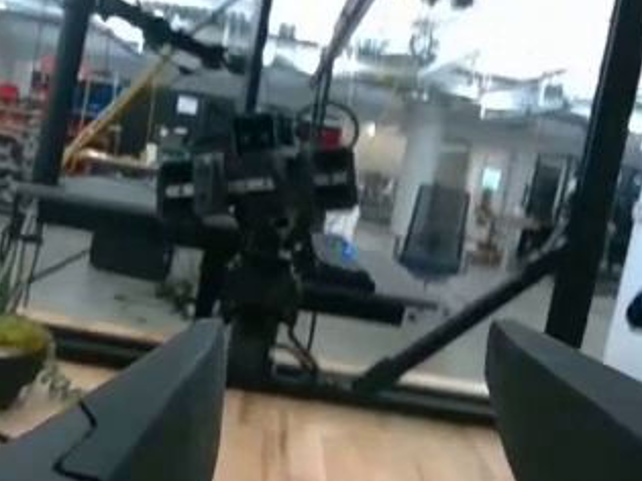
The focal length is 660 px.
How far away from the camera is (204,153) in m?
0.601

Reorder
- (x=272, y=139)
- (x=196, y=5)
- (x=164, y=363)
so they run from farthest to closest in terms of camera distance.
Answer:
(x=196, y=5), (x=272, y=139), (x=164, y=363)

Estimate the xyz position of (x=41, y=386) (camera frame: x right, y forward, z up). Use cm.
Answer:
(-27.3, 63.5, -14.2)

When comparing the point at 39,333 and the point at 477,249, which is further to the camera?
the point at 477,249

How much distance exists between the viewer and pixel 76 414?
0.071 metres

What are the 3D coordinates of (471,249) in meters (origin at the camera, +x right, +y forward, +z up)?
(1.066, 4.729, -0.064)

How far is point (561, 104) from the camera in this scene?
468.6cm

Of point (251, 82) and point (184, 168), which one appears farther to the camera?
point (251, 82)

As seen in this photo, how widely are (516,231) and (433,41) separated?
4.787ft

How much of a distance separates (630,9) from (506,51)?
13.850ft

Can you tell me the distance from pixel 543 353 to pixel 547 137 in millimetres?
4920

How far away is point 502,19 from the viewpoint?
15.122 feet

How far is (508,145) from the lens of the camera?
469.1 cm

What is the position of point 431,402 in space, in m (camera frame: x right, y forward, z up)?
(0.116, 0.704, -0.171)

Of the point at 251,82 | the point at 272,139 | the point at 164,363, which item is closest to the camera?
the point at 164,363

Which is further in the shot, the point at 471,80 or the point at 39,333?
the point at 471,80

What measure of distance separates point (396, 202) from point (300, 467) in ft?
13.883

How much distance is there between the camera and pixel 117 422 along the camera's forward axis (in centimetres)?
6.8

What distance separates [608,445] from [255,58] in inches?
45.45

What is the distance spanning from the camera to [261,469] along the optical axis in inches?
19.69

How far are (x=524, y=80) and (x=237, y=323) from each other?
439.2 cm

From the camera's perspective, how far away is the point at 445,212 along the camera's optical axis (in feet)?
15.402

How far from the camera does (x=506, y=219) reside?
472.3cm
